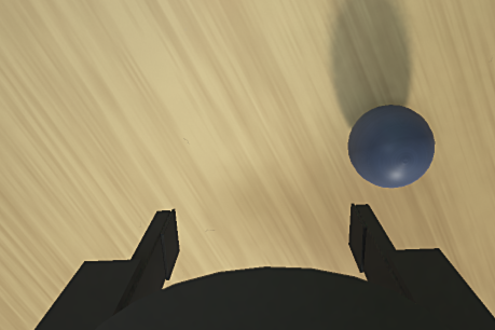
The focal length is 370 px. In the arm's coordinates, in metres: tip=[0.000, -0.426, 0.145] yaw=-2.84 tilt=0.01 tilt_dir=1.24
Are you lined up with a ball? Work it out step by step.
Ball: at (390, 146)
Where the gripper would land: (263, 158)
Gap right in the image ≈ 0.059 m
Gap up in the image ≈ 0.019 m
Image right, in the arm's axes = (cos(yaw), sin(yaw)) = (cos(-2.84), sin(-2.84)) = (-0.955, -0.297)
Image up, in the arm's axes = (-sin(yaw), cos(yaw)) = (0.297, -0.955)
Move = gap right × image right + gap up × image up = 0.059 × (-0.955, -0.297) + 0.019 × (0.297, -0.955) = (-0.051, -0.036) m
Goal = tip + move = (0.000, -0.426) + (-0.051, -0.036) = (-0.051, -0.462) m
Length of the move = √((-0.051)² + (-0.036)²) = 0.062 m
Lined up (within 0.02 m)? 0.062 ≥ 0.02, so no
